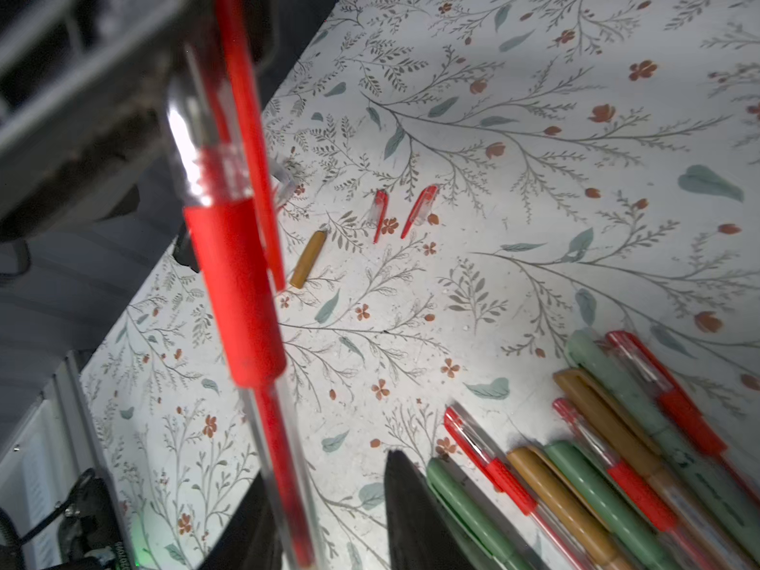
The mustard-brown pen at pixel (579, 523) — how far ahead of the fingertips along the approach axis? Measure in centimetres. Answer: I'd say 3.8 centimetres.
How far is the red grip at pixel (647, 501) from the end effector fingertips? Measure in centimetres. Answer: My estimate: 17.0 centimetres.
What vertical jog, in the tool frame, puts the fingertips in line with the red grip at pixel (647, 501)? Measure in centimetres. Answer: Move 7.2 centimetres down.
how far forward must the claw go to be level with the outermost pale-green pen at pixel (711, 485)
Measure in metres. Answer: About 0.037 metres, forward only.
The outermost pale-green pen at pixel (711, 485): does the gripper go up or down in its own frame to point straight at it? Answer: Shift down.
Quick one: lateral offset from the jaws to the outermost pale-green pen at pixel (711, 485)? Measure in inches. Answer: Looks like 6.8 inches to the right.
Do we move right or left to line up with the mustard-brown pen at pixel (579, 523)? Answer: Going by the photo, right.
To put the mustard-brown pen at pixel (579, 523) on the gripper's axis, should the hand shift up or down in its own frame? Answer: It's down in the gripper's frame.
